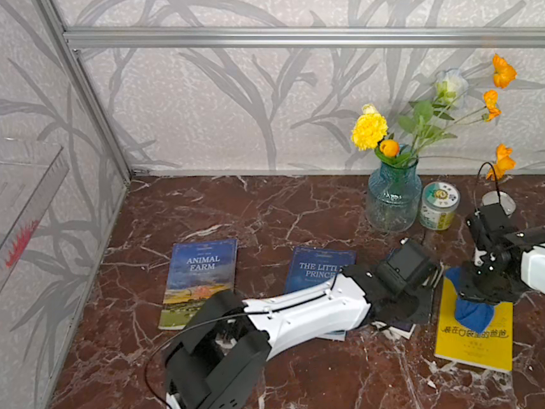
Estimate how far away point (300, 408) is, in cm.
85.6
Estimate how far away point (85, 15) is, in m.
0.941
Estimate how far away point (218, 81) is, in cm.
106.5
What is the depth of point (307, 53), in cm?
101.4
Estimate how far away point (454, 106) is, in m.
1.050
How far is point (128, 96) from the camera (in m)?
1.091
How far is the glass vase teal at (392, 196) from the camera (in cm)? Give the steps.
True span: about 12.1 cm
Endpoints: (364, 196), (419, 196)
Span in pixels = 419 - 364 = 55 px
Focal length: about 470 px
Depth = focal length * true span / span in pixels = 470 * 12.1 / 55 = 103.4 cm
